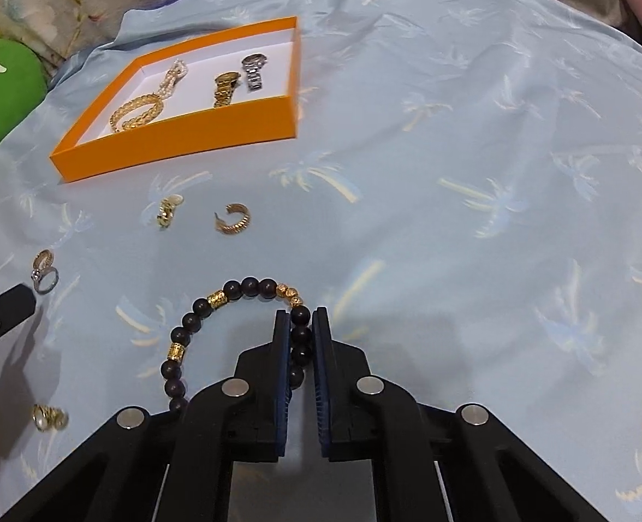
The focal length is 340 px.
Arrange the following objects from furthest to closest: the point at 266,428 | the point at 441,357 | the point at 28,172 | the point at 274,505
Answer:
the point at 28,172
the point at 441,357
the point at 274,505
the point at 266,428

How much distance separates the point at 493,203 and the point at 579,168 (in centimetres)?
8.5

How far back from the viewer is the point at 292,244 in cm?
15.8

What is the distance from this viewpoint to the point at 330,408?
0.08 m

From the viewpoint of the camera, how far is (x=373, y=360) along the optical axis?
12.1cm

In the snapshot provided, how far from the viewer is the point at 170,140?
0.20m

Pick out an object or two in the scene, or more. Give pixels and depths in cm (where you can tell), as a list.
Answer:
- beaded bracelet [212, 303]
- orange box [190, 134]: 20.0 cm

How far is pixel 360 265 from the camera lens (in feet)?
0.48

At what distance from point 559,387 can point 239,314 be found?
0.14m

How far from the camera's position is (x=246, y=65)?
282 millimetres

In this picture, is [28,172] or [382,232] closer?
[382,232]

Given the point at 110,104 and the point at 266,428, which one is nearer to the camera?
the point at 266,428

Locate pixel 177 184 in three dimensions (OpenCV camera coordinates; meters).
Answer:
(-0.091, -0.048, 0.197)

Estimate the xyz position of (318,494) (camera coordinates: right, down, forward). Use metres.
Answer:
(0.000, 0.079, 0.094)

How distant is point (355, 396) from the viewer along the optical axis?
0.08m

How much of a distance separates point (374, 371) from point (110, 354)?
0.12m

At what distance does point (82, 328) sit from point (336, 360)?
136 mm

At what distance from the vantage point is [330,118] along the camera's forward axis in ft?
0.71
